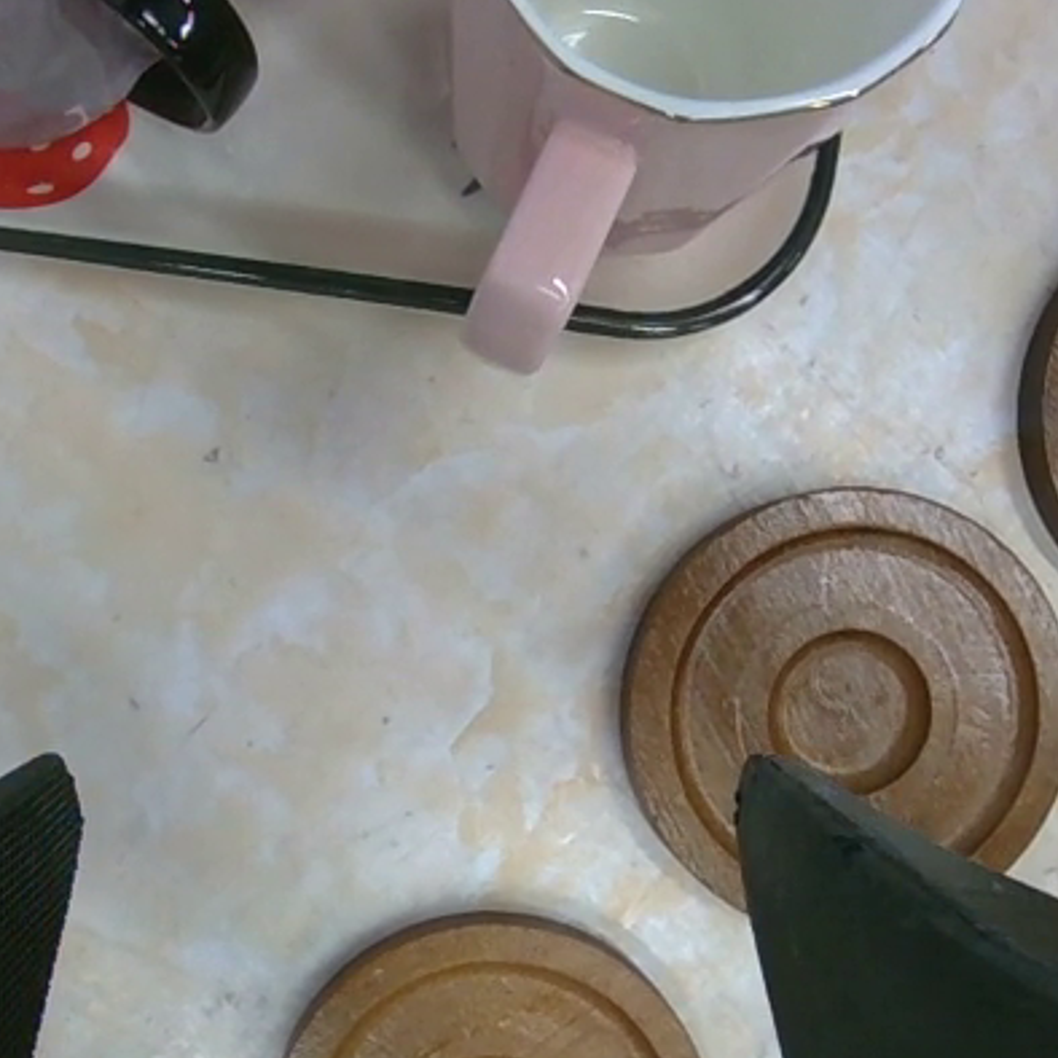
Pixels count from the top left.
What is the longest measurement of the handle at [589, 165], in centimetres? Number only. Answer: 3.8
the handle at [589, 165], width
Give it in centimetres. Number only. Answer: 1.5
Guess how far the tray is from the lens. Give it in centimetres. Number only. Answer: 27.9
Any idea how far the pale pink cup at [643, 98] is from the tray at [318, 200], in centimetres? Number only. Answer: 12.8
